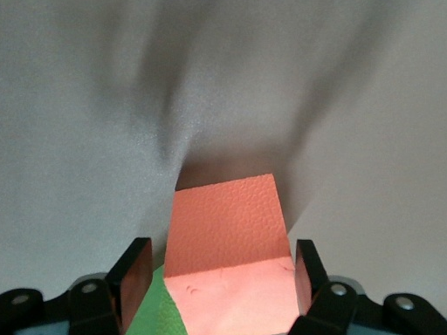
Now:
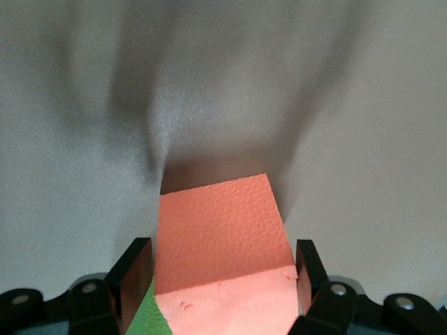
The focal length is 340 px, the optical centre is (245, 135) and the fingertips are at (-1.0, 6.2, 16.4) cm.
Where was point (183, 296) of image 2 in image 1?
[189, 281]
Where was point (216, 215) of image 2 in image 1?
[224, 210]
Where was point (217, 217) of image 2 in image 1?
[224, 212]
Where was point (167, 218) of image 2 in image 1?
[179, 212]
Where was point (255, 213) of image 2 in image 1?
[259, 209]
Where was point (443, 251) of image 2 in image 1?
out of view
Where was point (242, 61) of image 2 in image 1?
[263, 57]
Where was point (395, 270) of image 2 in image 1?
[397, 286]
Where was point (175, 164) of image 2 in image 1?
[192, 162]
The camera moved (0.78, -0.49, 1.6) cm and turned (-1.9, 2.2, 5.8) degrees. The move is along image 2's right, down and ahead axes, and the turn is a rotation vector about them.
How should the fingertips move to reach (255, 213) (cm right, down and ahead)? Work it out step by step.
Same point in image 1: (259, 209)
Lens distortion: small
Corrected for the turn = (259, 209) rotated by (1.9, -2.2, -5.8) degrees = (253, 196)
Disparity in y = 196 - 213 = -17 px
Pixels from centre = 196 - 135 = 61 px
Depth = (focal length · move down - pixels from centre · move ahead) / disparity = (340 · (-0.49) - 61 · 1.6) / (-17) = (-166.6 - 97.6) / (-17) = -264.2 / (-17) = 15.5 cm
Right of the camera = (x - centre x) · depth / focal length = (255 - 245) · 15.5 / 340 = 0.5 cm
Down from the camera = (y - centre y) · depth / focal length = (213 - 135) · 15.5 / 340 = 3.6 cm
From the fingertips = (right, down, depth) - fingertips = (0.5, 3.6, 15.5) - (-1.0, 6.2, 16.4) = (1.5, -2.6, -0.9) cm
Between the fingers? no
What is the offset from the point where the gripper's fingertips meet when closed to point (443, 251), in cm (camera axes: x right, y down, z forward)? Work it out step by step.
Same point in image 1: out of view, so can't triangulate
Estimated depth ≈ 25.3 cm
Right of the camera ≈ 14.9 cm
Down from the camera ≈ 8.8 cm
From the fingertips = (right, down, depth) - fingertips = (14.9, 8.8, 25.3) - (-1.0, 6.2, 16.4) = (15.9, 2.6, 8.9) cm
Between the fingers? no
